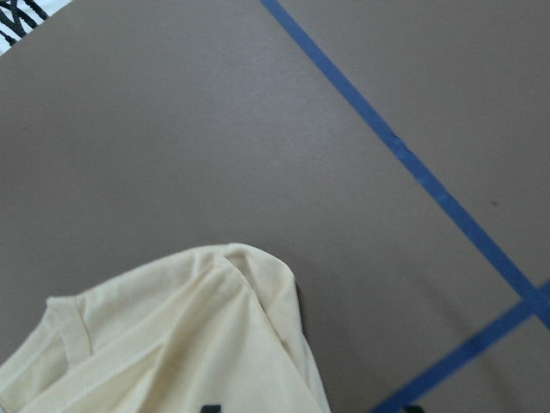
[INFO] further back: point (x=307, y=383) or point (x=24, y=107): point (x=24, y=107)
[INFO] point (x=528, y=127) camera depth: 9.8 inches
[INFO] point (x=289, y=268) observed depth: 10.1 inches
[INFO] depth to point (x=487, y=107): 10.1 inches
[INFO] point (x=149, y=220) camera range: 11.1 inches
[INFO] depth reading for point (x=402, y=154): 10.2 inches
